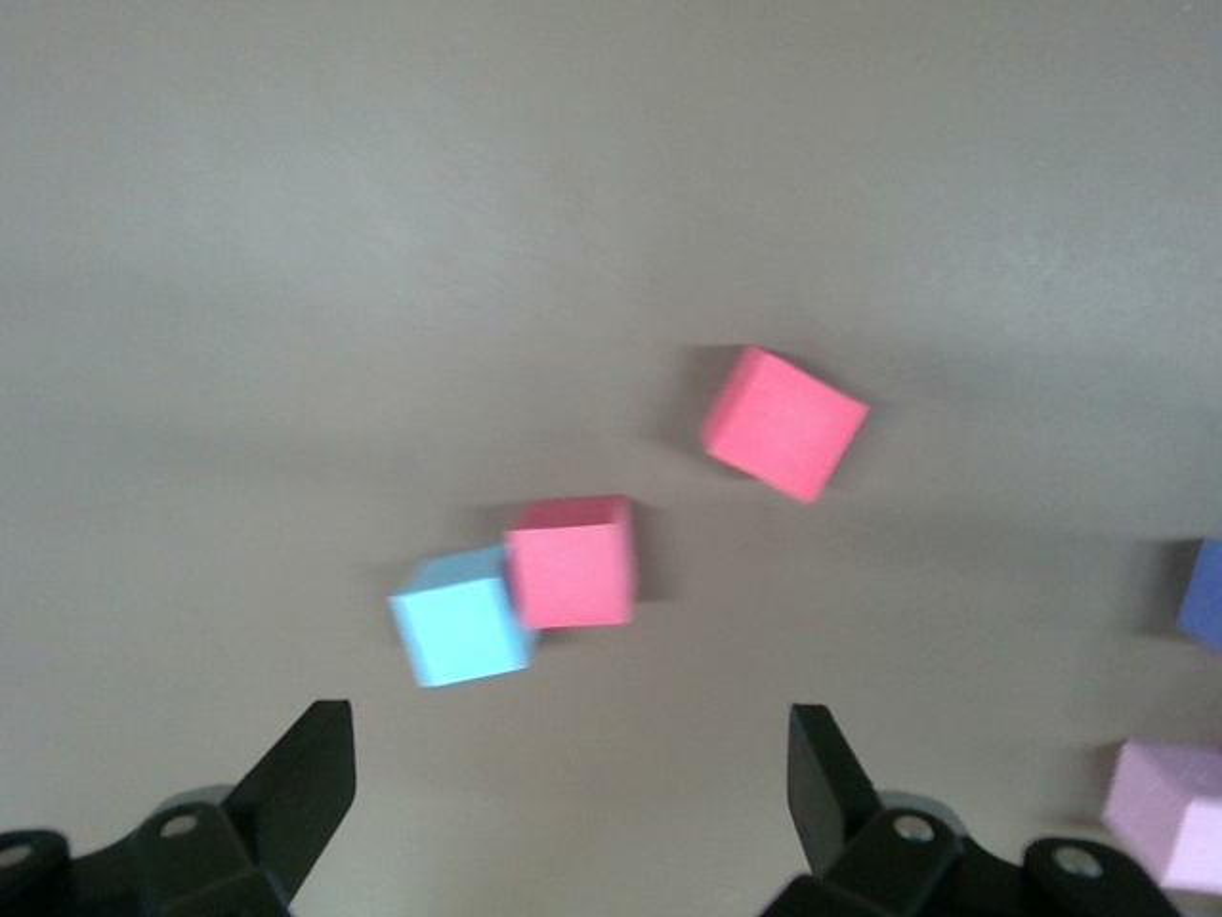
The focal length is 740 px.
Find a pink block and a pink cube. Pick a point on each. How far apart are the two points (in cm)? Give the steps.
Pink block: pixel (778, 425), depth ≈ 39.1 cm
Pink cube: pixel (569, 545), depth ≈ 41.4 cm
Offset in the image plane ≈ 12.9 cm
Depth offset = 41.4 - 39.1 = 2.3 cm
Distance = √(offset in the image plane² + depth offset²) = √(12.9² + 2.3²) = 13.1 cm
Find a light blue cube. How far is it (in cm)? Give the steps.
Pixel: (451, 610)
Edge pixels: (405, 641), (508, 602)
Apparent span = √((508 - 405)² + (641 - 602)²) = 110 px
Physical span ≈ 6.7 cm
Distance from the camera = focal length × physical span / apparent span = 740 × 6.7 / 110 = 45.1 cm
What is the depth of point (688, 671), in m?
0.493
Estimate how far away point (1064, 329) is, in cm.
43.0
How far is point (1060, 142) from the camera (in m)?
0.407
